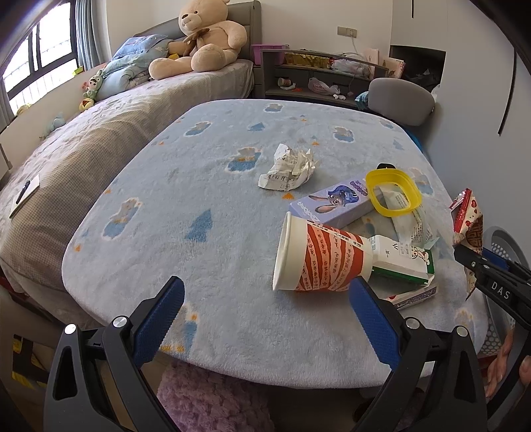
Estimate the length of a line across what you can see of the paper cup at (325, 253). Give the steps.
Physical span ≈ 5.3 cm
Edge pixels: (318, 289), (331, 227)
Span in the image = sqrt((331 - 318)^2 + (289 - 227)^2) = 63 px
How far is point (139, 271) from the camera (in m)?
0.20
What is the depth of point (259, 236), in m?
0.24
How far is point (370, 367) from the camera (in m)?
0.14
